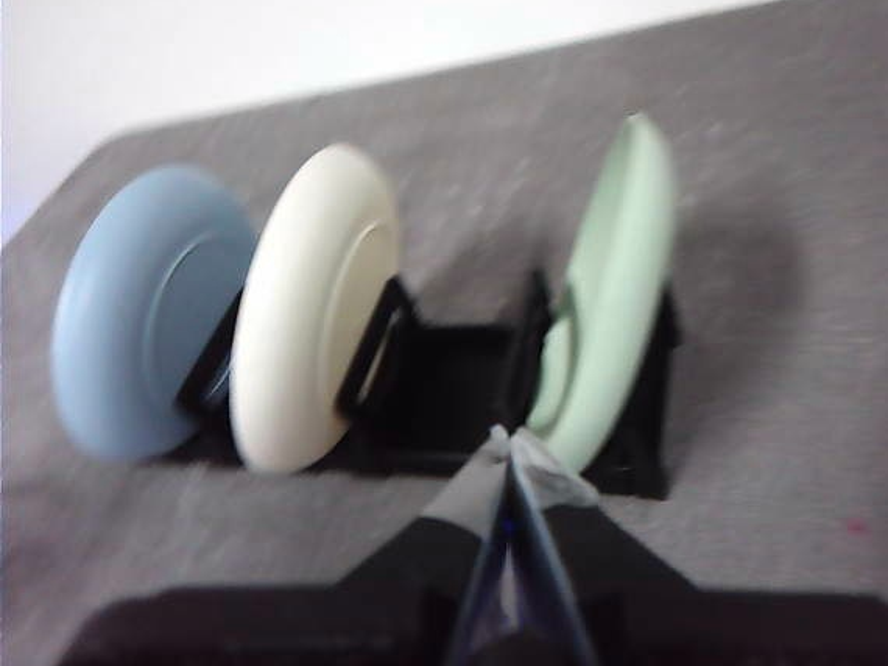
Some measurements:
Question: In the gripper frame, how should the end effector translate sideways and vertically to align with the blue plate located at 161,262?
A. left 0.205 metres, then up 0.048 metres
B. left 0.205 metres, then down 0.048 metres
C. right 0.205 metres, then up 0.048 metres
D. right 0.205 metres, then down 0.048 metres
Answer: B

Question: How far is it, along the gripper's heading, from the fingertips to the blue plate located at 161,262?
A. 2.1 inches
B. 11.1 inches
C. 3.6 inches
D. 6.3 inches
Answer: B

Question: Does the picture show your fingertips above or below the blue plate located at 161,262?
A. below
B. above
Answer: A

